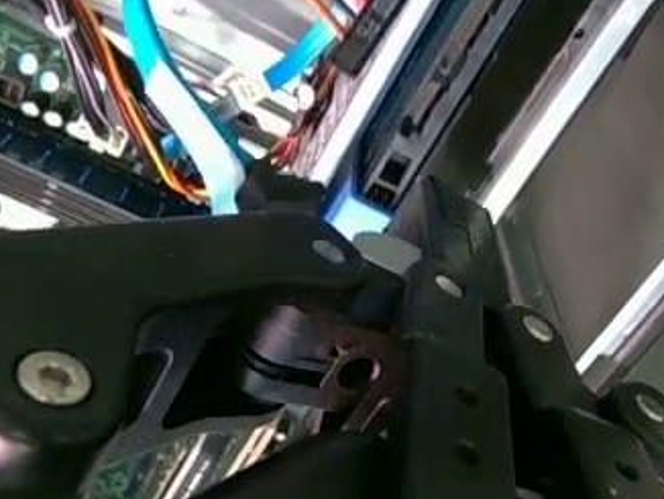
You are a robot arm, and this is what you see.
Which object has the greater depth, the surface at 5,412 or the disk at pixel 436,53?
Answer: disk at pixel 436,53
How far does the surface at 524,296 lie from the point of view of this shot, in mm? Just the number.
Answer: 284
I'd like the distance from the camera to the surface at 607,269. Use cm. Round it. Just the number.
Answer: 25
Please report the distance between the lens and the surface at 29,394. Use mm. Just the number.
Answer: 70
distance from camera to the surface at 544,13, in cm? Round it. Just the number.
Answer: 17
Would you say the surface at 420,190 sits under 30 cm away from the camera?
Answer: yes
